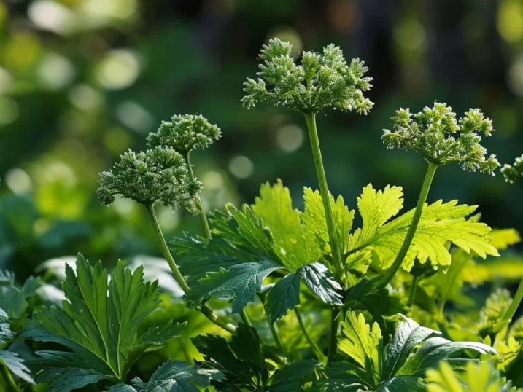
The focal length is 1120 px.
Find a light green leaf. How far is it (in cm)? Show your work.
Pixel: (95, 327)
Edge pixels: (36, 378), (155, 282)
Span in the image = sqrt((155 - 36)^2 + (378 - 282)^2) = 153 px
Actual span: about 6.6 cm
Distance from the camera = focal length * actual span / span in the image = 1120 * 6.6 / 153 = 48.3 cm
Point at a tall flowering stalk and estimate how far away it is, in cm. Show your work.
Pixel: (438, 153)
Edge pixels: (378, 289), (454, 113)
Span in the image = sqrt((454 - 378)^2 + (289 - 113)^2) = 192 px
Actual span: about 8.0 cm
Distance from the camera = focal length * actual span / span in the image = 1120 * 8.0 / 192 = 46.7 cm
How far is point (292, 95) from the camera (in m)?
0.47
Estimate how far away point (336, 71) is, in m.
0.47
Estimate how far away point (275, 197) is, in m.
0.55
